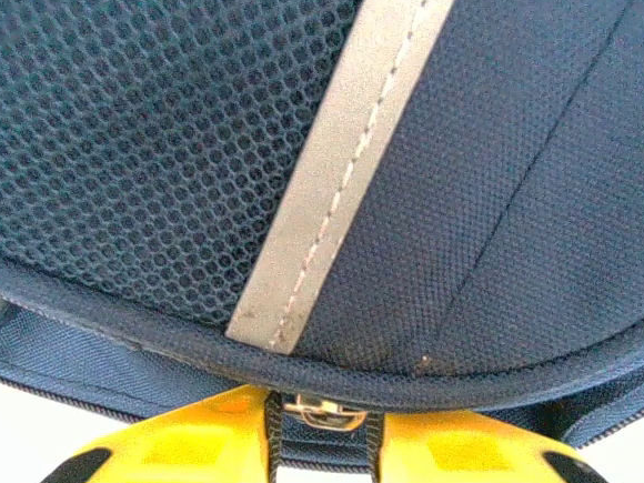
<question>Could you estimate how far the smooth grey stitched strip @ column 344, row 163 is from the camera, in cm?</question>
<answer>6.6 cm</answer>
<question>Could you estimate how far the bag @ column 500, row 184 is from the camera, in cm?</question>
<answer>6.7 cm</answer>
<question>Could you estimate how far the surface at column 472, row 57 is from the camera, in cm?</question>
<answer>6.2 cm</answer>
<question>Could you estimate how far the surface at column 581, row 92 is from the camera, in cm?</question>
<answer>6.4 cm</answer>
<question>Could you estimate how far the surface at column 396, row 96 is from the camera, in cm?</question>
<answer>6.3 cm</answer>
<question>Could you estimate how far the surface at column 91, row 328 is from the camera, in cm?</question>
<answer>6.9 cm</answer>
